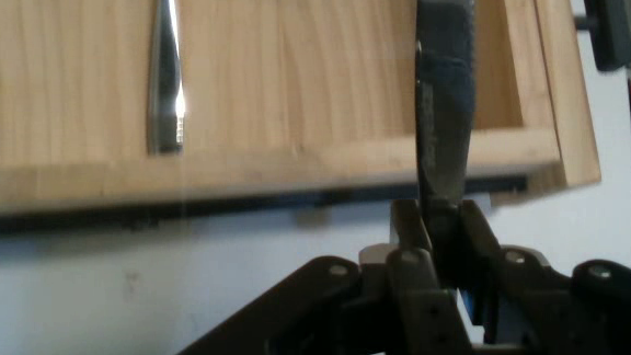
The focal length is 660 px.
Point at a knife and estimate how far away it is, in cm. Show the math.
Position in the image: (444, 91)
Edge pixels: (416, 54), (472, 54)
Span in the image = 472 - 416 = 56 px
True span ~ 1.4 cm
Depth = focal length * true span / span in the image = 660 * 1.4 / 56 = 16.5 cm
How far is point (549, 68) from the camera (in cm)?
31.3
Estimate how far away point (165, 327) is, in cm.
36.1
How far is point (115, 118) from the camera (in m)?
0.383
